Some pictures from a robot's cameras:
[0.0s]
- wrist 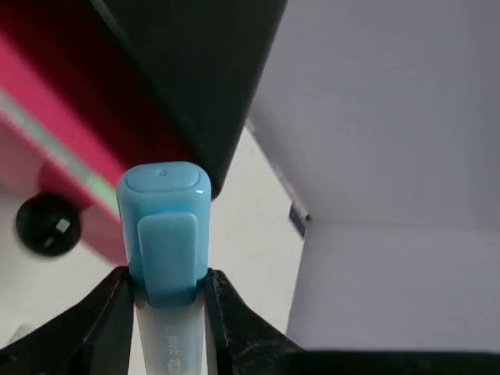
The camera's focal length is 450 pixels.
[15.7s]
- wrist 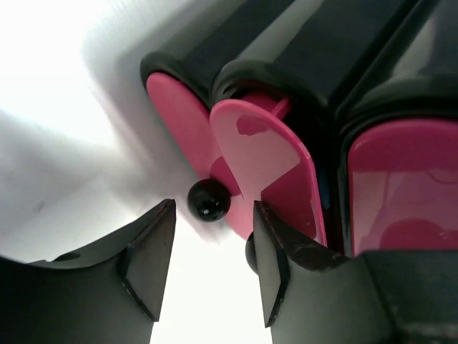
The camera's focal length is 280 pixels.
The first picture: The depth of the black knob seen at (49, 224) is 7.8 in.
